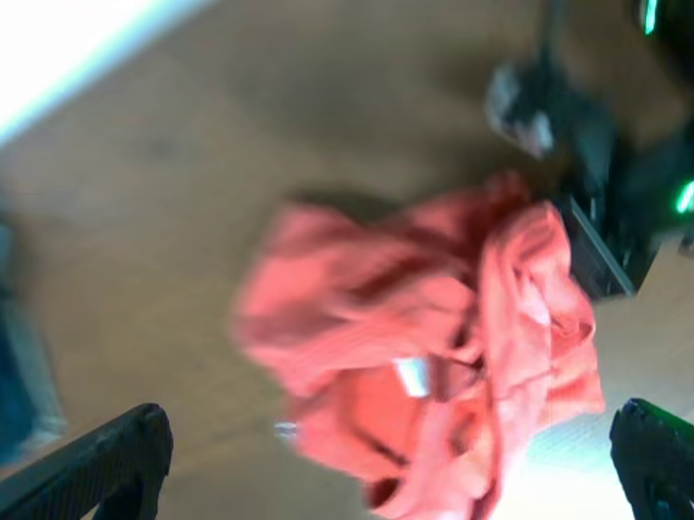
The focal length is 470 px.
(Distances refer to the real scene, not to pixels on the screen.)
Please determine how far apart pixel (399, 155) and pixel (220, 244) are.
~16.0 cm
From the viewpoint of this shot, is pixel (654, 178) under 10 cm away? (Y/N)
N
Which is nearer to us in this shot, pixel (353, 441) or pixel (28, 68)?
pixel (353, 441)
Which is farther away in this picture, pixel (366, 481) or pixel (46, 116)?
pixel (46, 116)
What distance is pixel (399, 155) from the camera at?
~36.2 cm
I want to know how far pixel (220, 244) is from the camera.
~38.8 cm
